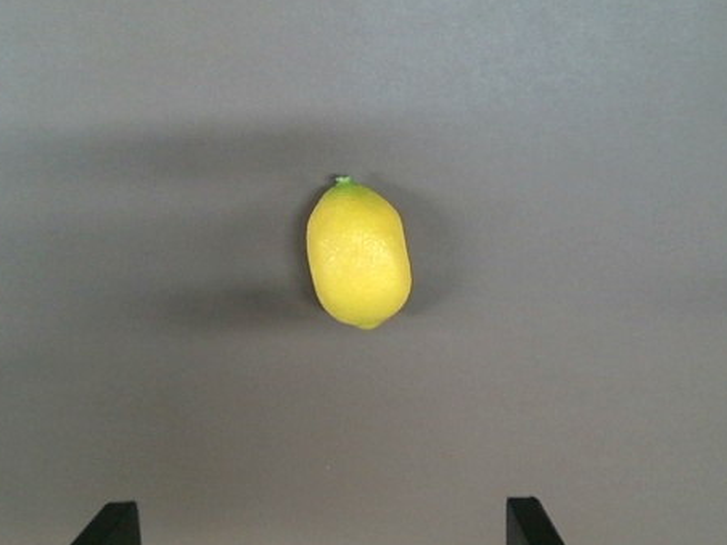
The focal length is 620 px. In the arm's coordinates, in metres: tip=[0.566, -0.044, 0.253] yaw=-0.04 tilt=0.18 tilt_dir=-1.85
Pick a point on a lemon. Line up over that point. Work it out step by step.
Lemon: pixel (359, 266)
Spot straight below the gripper: (358, 281)
Gap right in the image ≈ 0.001 m
Gap up in the image ≈ 0.009 m
Image right, in the arm's axes = (cos(yaw), sin(yaw)) = (cos(-0.04), sin(-0.04)) = (0.999, -0.040)
Image up, in the arm's axes = (-sin(yaw), cos(yaw)) = (0.040, 0.999)
Move = gap right × image right + gap up × image up = 0.001 × (0.999, -0.040) + 0.009 × (0.040, 0.999) = (0.001, 0.009) m
New position = tip + move = (0.566, -0.044) + (0.001, 0.009) = (0.567, -0.035) m
Distance to move = √(0.001² + 0.009²) = 0.009 m
Lined up before the move (within 0.02 m)? 0.009 < 0.02, so yes
